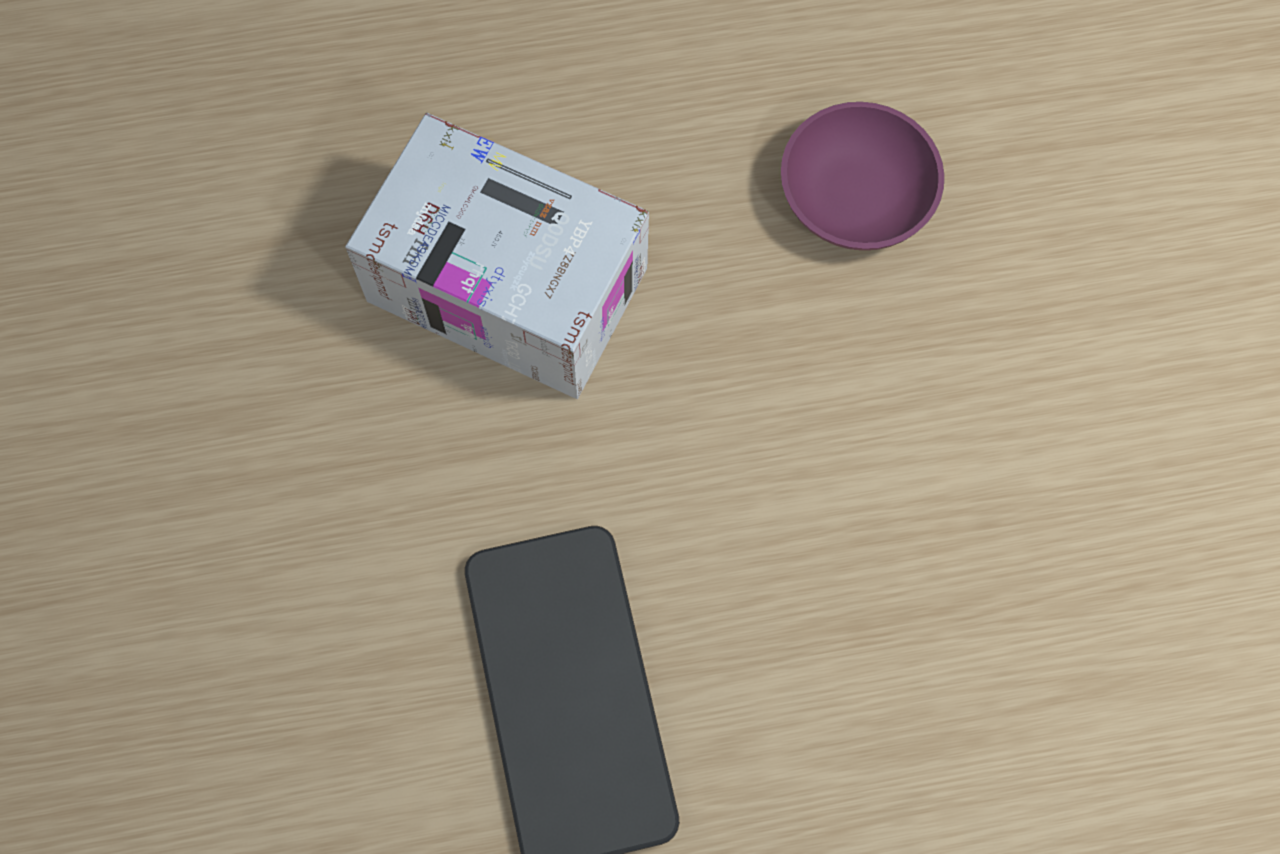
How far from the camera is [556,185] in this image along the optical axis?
730 millimetres

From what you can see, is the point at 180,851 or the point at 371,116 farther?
the point at 371,116

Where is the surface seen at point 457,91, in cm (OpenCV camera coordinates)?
(-9.6, -17.6, 82.0)

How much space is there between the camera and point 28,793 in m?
0.704

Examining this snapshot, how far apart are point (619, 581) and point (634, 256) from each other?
0.154 metres

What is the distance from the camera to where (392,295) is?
0.753m

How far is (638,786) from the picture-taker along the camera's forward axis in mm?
700

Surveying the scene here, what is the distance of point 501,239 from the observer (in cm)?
72.1

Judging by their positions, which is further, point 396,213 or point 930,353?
point 930,353

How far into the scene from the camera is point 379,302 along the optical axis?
0.773m

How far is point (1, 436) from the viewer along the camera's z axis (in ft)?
2.486

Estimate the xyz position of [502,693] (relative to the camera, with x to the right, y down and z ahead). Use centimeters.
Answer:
(-6.3, 12.1, 71.2)

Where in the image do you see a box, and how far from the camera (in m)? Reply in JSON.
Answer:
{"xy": [500, 254], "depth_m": 0.719}

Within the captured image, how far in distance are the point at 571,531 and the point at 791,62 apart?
0.925ft

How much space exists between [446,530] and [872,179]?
281 mm

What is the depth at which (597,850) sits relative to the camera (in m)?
0.691

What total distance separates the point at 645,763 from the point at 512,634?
0.085m

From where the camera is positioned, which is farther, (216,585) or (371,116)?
(371,116)
